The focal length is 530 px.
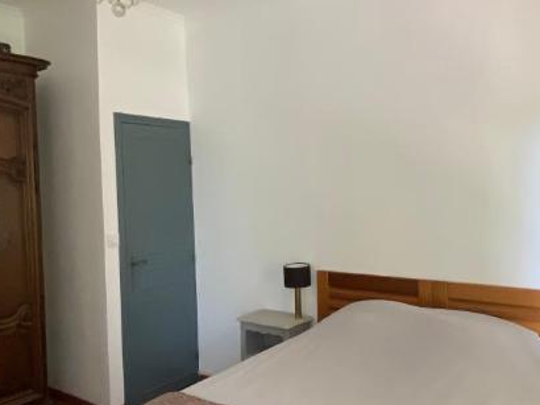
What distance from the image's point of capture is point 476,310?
2764mm

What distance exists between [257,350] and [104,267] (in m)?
1.13

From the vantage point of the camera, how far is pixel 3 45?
3.44 meters

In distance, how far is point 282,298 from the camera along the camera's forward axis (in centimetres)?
363

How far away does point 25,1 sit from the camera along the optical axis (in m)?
3.71

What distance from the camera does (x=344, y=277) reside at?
330 centimetres

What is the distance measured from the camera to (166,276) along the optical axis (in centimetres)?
388

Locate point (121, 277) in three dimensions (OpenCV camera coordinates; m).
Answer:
(-0.94, 0.49, 3.60)

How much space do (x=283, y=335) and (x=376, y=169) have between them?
120 centimetres

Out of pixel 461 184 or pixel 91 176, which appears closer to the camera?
pixel 461 184

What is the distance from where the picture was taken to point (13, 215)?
3.29m

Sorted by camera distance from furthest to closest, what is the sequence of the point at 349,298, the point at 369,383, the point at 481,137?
the point at 349,298, the point at 481,137, the point at 369,383

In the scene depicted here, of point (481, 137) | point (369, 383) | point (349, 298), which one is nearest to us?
point (369, 383)

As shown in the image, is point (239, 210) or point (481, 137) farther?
point (239, 210)

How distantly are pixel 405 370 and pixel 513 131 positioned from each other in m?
1.32

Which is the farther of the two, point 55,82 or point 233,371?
point 55,82

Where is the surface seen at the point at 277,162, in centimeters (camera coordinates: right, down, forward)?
(7, -26, 360)

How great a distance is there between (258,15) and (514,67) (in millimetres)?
1763

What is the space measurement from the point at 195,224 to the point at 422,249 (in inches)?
70.9

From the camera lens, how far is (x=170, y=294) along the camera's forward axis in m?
3.91

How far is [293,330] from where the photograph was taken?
3.29 metres

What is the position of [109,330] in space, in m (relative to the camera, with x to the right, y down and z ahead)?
(-1.00, 0.82, 3.54)

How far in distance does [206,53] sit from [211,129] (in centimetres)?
55
